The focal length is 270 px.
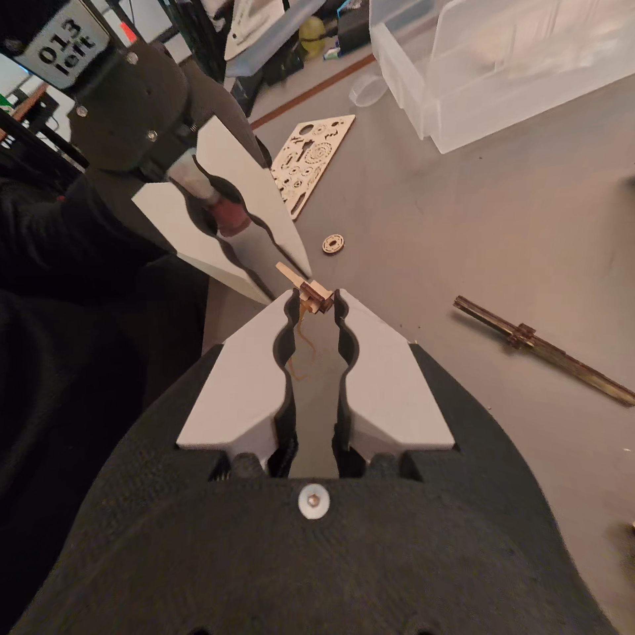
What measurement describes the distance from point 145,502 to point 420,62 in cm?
45.7

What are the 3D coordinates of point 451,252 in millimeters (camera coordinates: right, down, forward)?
(101, -49, 200)

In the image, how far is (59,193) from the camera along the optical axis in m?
1.671

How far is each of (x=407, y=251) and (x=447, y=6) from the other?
14.2 centimetres

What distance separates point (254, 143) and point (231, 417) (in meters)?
0.147

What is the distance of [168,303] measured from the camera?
31.3 cm

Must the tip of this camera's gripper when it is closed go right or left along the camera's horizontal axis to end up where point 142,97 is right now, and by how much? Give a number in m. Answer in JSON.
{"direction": "left", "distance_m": 0.096}

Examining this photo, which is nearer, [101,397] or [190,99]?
[190,99]

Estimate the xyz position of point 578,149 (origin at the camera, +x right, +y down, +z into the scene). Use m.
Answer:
(0.192, -0.124, 0.197)

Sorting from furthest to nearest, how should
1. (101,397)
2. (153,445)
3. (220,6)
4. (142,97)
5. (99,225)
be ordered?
(220,6) → (99,225) → (101,397) → (142,97) → (153,445)

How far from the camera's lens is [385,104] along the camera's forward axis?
0.317 m

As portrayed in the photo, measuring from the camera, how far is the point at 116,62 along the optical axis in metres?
0.146

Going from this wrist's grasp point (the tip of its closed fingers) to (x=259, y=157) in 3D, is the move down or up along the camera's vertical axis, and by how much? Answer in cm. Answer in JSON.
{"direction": "up", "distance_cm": 7.4}

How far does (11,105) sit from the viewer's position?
6.328 ft

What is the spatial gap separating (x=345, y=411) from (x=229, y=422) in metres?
0.031

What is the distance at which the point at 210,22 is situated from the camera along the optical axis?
1.456 metres

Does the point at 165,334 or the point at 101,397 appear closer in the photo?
the point at 101,397

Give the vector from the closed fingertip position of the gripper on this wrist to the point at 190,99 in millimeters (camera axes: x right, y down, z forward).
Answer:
(-71, -106, -5)

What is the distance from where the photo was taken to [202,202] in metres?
0.191

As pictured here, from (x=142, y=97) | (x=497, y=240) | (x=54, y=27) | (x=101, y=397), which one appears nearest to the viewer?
(x=54, y=27)

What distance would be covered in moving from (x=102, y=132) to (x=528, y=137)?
0.304 m

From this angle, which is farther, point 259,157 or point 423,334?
point 423,334

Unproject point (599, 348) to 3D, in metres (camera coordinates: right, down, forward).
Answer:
(0.150, 0.017, 0.142)

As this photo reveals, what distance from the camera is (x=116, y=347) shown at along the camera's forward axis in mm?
276

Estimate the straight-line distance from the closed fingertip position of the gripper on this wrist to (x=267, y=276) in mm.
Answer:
127

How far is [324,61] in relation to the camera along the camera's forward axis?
16.95 inches
